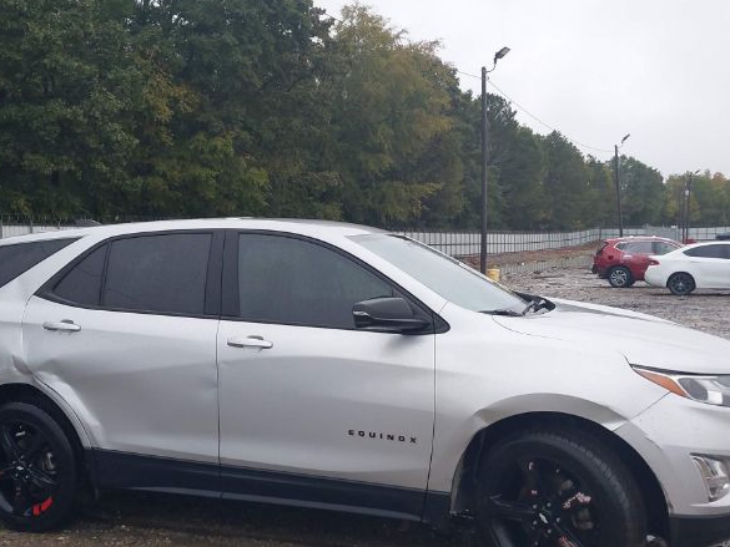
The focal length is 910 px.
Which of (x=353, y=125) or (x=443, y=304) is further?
(x=353, y=125)

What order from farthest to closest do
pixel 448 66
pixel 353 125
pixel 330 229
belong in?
pixel 448 66, pixel 353 125, pixel 330 229

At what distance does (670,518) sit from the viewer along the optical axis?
4143 millimetres

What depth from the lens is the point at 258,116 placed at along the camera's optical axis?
45285 millimetres

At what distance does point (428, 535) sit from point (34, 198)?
3317 centimetres

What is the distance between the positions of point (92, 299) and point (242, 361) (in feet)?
3.67

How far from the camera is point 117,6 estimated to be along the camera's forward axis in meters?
39.9

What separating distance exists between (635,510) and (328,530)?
1.87 m

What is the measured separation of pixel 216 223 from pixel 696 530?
9.78ft

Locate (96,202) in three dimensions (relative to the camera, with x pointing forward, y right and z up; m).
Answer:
(39.74, -11.83, 3.14)

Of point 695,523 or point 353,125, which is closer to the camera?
point 695,523

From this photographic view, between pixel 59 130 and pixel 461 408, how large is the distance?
31440 mm

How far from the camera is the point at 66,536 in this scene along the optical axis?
5.18 metres

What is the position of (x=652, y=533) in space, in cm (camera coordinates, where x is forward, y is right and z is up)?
(436, 136, -124)

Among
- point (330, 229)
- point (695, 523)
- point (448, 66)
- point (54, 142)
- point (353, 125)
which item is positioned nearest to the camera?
point (695, 523)

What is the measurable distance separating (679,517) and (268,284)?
91.7 inches

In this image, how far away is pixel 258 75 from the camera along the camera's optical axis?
4356 centimetres

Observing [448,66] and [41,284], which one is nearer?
[41,284]

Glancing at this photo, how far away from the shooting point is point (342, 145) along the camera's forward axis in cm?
6280

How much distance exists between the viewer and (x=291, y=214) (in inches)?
2031

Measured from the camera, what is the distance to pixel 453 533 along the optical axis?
17.2 ft

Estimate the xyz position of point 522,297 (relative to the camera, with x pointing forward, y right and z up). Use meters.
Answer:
(5.77, 0.99, -0.15)

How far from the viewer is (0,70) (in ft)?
107
